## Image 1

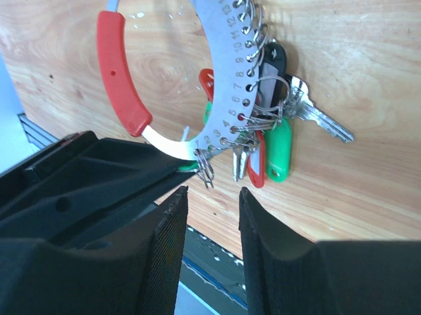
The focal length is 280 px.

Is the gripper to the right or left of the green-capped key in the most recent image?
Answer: left
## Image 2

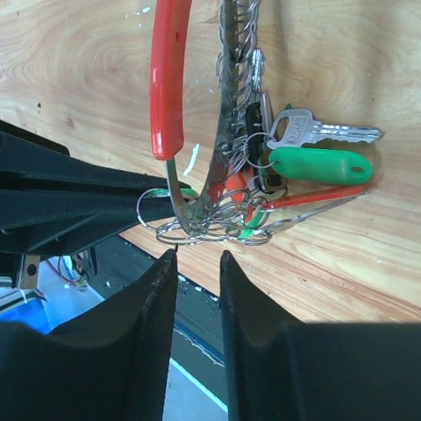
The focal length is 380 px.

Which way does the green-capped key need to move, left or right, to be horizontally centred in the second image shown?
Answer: left
